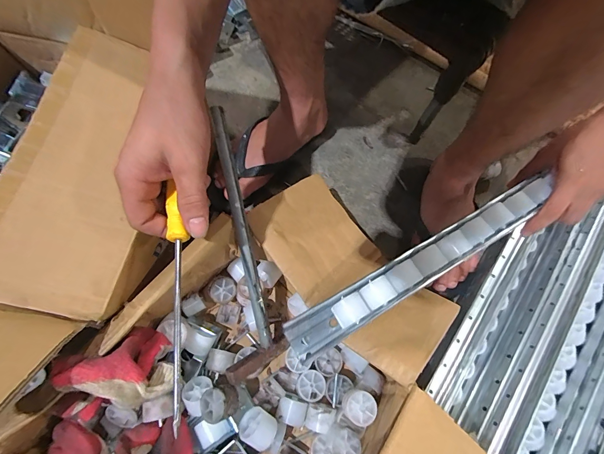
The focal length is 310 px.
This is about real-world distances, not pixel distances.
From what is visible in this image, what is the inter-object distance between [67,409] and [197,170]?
11.35 inches

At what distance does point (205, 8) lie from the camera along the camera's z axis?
25.6 cm

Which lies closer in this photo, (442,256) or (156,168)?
(156,168)

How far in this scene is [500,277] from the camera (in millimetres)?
428

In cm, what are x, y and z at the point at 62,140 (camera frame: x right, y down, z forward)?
(-25.8, -9.3, 33.2)

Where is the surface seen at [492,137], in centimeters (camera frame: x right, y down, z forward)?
(21.0, -9.8, 34.0)

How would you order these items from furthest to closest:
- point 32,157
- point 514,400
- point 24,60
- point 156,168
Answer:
point 24,60 → point 514,400 → point 32,157 → point 156,168

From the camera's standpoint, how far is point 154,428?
13.36 inches

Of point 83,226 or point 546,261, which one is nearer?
point 83,226

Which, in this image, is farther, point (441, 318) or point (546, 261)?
point (546, 261)

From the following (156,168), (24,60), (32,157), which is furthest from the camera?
(24,60)

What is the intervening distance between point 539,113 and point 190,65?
0.30 meters

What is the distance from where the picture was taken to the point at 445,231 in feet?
1.19

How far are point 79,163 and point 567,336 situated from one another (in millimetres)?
607

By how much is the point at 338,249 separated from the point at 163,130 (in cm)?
25.0

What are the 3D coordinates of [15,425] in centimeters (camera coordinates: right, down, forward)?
(-25.3, 17.5, 27.3)

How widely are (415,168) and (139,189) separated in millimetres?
448

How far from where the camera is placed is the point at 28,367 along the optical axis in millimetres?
247

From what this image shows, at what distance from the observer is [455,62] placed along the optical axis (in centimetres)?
42.3

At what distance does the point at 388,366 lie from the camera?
1.024ft

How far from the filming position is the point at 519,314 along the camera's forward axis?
41.5 cm

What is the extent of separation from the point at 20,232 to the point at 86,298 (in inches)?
3.66

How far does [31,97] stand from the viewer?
1.355 ft
